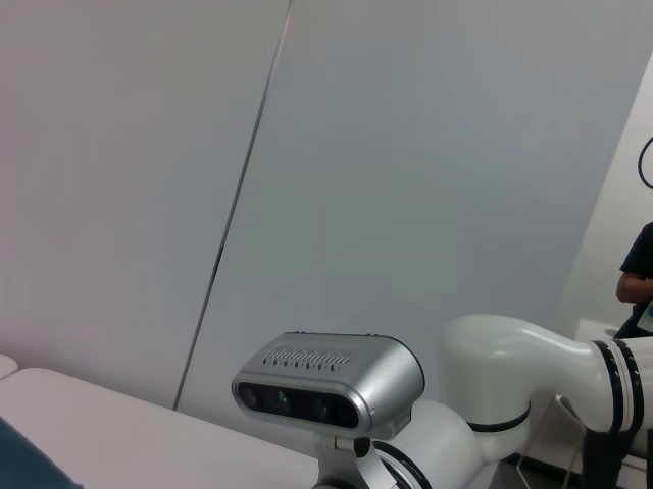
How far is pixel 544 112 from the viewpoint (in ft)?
2.202

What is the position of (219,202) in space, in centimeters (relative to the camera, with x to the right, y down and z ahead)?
(-11.5, -5.3, 71.9)

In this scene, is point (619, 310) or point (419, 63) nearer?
point (419, 63)

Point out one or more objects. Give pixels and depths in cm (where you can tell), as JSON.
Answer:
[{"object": "pale wall", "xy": [408, 153], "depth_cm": 69.1}, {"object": "person", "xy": [639, 281]}, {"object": "shirt", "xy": [20, 462]}]

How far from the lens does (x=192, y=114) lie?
708 millimetres

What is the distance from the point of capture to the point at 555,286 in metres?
0.693

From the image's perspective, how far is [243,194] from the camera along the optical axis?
28.13 inches

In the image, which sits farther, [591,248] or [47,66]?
[591,248]

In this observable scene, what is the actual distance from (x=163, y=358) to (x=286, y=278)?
17.9 centimetres

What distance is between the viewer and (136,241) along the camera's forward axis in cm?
73.4

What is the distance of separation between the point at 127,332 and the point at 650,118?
2.812 meters

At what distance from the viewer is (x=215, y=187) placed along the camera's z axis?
0.717m

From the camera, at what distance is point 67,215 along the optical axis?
29.05 inches

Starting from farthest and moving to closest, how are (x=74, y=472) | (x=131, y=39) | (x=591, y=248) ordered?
(x=591, y=248)
(x=131, y=39)
(x=74, y=472)

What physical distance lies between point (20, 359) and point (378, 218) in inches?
18.38

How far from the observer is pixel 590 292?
116.12 inches

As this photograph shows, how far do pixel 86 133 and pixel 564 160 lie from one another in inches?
21.12

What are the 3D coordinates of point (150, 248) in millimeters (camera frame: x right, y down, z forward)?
(-199, 0, 734)
